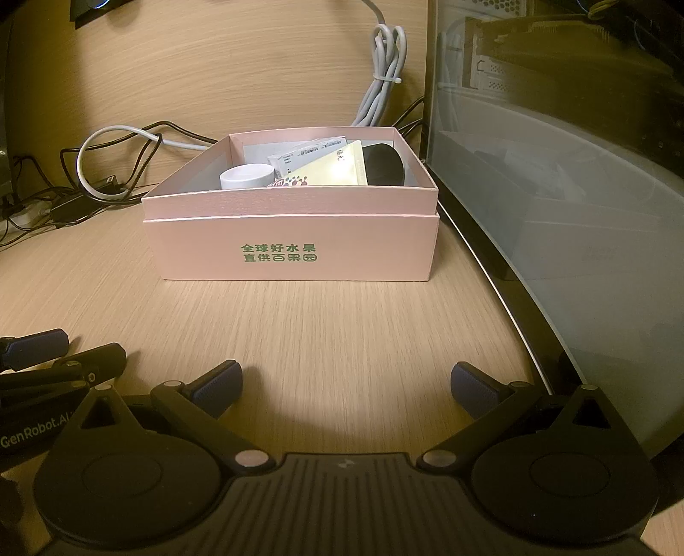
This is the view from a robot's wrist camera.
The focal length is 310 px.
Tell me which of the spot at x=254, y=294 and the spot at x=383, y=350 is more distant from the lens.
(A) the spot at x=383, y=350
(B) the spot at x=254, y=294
B

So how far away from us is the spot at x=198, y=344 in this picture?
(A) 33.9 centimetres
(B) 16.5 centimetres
B

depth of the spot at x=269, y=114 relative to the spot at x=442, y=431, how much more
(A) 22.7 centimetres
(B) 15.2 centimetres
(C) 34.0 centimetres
A

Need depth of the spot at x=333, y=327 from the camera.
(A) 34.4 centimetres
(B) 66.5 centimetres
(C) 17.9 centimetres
C

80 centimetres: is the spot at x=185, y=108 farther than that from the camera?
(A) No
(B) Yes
A

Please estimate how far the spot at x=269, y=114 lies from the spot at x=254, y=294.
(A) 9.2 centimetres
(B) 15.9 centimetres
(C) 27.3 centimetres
C

